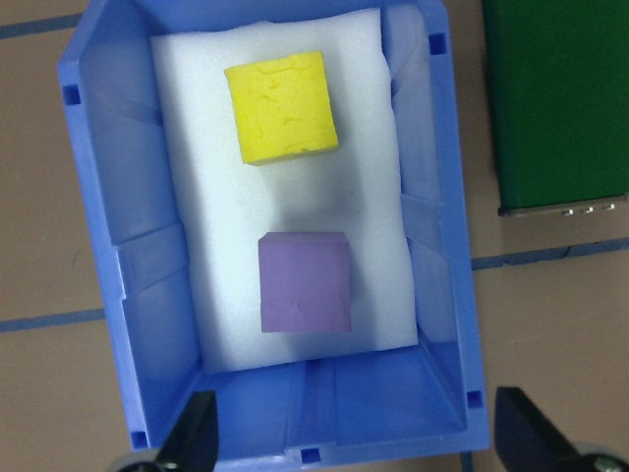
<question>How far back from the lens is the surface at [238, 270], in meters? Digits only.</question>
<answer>0.350</answer>
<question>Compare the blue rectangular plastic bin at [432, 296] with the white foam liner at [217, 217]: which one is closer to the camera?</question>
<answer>blue rectangular plastic bin</answer>
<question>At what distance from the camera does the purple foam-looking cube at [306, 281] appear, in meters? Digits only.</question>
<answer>0.289</answer>
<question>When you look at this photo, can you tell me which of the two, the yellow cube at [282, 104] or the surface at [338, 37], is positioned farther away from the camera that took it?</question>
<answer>surface at [338, 37]</answer>
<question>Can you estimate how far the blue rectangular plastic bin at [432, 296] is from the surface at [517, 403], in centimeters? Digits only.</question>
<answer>16.4</answer>
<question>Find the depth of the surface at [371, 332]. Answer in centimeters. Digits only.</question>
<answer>35.5</answer>
